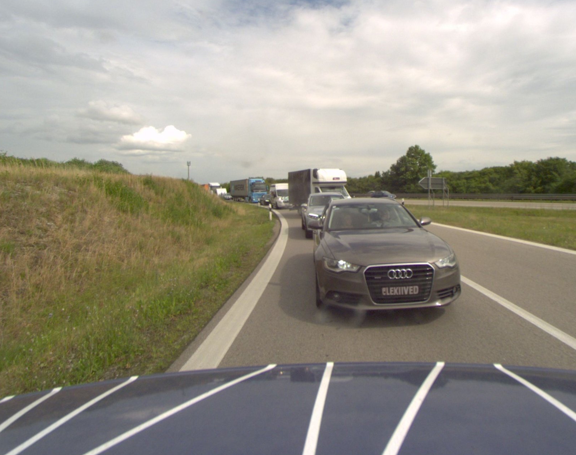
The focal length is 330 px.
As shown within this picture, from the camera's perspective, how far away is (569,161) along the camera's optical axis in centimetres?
4797

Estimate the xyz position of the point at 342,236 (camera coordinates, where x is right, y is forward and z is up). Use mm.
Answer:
(1043, 5941, -161)

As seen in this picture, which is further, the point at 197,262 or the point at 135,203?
the point at 135,203

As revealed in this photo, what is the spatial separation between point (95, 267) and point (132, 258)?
52.9 inches

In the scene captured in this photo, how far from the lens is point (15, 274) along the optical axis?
6.83 m

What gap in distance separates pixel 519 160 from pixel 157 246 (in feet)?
213

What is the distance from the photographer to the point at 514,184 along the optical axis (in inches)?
1968

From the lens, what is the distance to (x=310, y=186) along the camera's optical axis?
819 inches

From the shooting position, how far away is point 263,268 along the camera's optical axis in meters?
7.88

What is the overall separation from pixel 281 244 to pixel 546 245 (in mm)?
7894

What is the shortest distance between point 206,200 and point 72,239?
16948 mm

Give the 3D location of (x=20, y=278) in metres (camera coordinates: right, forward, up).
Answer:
(-4.90, 6.96, -0.90)

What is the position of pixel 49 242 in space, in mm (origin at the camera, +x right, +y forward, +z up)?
(-5473, 8541, -299)

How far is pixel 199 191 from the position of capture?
96.6 feet

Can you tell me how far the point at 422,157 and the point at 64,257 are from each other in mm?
74365

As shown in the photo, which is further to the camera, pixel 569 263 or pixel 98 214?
pixel 98 214

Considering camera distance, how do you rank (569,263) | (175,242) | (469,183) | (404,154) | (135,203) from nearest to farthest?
(569,263) < (175,242) < (135,203) < (469,183) < (404,154)

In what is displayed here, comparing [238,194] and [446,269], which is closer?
[446,269]

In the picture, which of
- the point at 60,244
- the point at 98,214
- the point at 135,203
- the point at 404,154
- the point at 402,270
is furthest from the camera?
the point at 404,154

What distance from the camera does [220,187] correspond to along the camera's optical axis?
77.2m

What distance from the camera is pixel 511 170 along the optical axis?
181ft

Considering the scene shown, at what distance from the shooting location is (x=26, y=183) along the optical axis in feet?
36.2

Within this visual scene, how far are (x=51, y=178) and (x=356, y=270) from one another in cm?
1238
